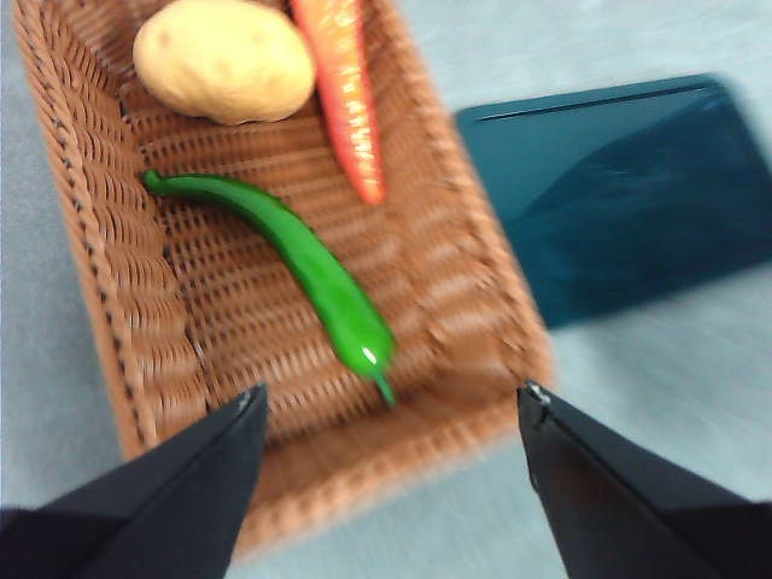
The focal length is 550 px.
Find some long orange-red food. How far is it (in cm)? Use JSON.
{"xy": [345, 89], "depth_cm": 31.2}
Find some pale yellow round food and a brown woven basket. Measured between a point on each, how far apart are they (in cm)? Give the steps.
Pale yellow round food: at (223, 58), depth ~ 28.2 cm
Brown woven basket: at (484, 350), depth ~ 29.2 cm
Offset in the image plane ~ 20.3 cm
Depth offset = 29.2 - 28.2 = 1.0 cm
Straight-line distance = sqrt(offset in the image plane**2 + depth offset**2) = sqrt(20.3**2 + 1.0**2) = 20.3 cm
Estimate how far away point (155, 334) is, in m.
0.252
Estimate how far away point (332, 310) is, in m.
0.280
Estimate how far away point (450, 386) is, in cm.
30.3
